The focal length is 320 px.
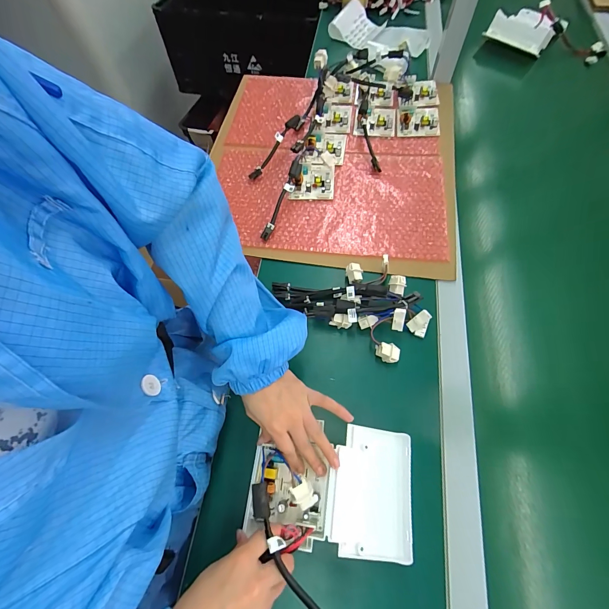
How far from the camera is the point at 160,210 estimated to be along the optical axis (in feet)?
0.778

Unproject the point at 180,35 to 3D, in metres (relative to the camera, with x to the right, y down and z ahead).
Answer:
(-0.443, -0.960, 1.136)

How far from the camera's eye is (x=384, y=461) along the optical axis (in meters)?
0.380

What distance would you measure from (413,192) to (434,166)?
86 millimetres

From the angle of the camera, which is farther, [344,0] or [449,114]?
[344,0]

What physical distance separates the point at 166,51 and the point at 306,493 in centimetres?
148.8

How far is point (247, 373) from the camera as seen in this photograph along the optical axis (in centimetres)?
32.4

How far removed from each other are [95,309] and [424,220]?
0.528 metres

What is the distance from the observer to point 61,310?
0.575 feet

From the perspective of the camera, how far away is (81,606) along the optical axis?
177 mm

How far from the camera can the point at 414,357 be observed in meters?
0.475

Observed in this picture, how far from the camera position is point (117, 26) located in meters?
1.155

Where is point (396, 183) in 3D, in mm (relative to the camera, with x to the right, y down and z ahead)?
(178, -234, 616)

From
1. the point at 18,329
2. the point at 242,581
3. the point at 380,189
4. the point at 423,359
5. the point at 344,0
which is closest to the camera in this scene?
the point at 18,329

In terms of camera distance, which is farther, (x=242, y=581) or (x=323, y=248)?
(x=323, y=248)

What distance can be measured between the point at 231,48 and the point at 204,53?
0.112 m

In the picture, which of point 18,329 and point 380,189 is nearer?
point 18,329

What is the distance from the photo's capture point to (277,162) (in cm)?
65.1

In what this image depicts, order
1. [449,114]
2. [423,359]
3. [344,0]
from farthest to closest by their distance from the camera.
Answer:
[344,0] > [449,114] > [423,359]

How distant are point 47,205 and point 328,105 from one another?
0.684 m

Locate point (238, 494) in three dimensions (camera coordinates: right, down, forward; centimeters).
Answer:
(-8.4, 24.4, 40.8)

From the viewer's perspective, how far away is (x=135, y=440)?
10.17 inches

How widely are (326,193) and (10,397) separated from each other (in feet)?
1.789
